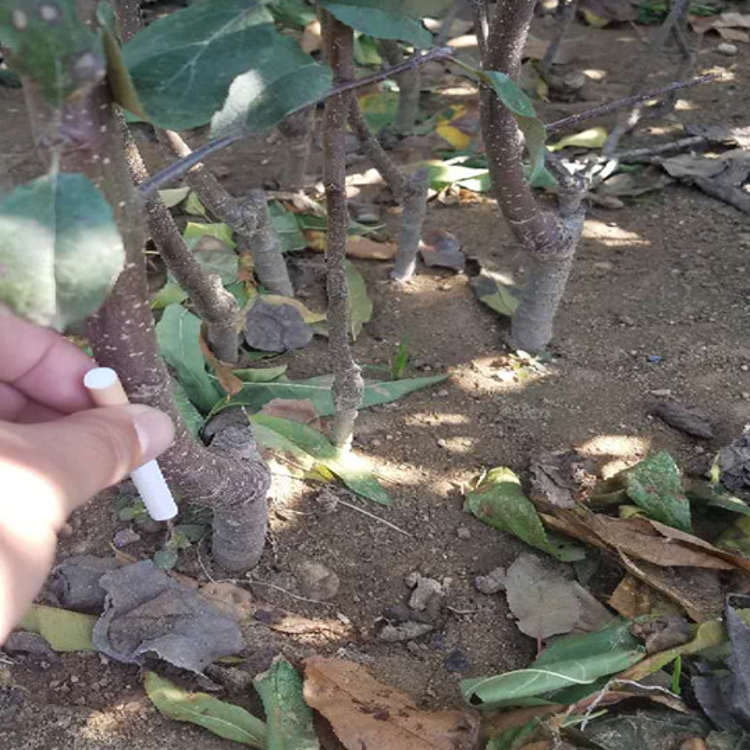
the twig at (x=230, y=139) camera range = 45.3 centimeters
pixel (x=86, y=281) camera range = 38.6 centimeters
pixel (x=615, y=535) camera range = 67.4 centimeters
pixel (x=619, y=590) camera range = 65.6 centimeters
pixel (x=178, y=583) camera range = 67.0 centimeters
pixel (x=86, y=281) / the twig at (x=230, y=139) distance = 8.9 centimeters
